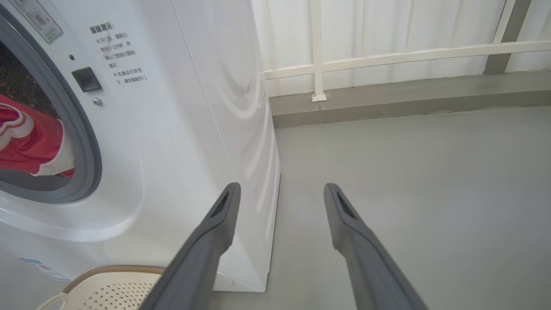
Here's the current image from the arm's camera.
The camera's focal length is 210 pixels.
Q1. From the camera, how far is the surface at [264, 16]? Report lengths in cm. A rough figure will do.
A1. The surface at [264, 16] appears at a camera distance of 90 centimeters.

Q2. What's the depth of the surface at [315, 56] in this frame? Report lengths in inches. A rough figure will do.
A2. In this image, the depth of the surface at [315, 56] is roughly 37 inches.

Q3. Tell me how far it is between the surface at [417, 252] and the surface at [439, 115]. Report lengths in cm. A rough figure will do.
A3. Straight-line distance, the surface at [417, 252] to the surface at [439, 115]: 69 centimeters.

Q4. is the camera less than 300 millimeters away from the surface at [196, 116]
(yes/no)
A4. Yes

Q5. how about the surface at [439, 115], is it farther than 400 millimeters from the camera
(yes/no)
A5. Yes

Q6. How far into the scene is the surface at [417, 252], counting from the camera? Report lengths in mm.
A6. The range from the camera to the surface at [417, 252] is 465 millimeters.

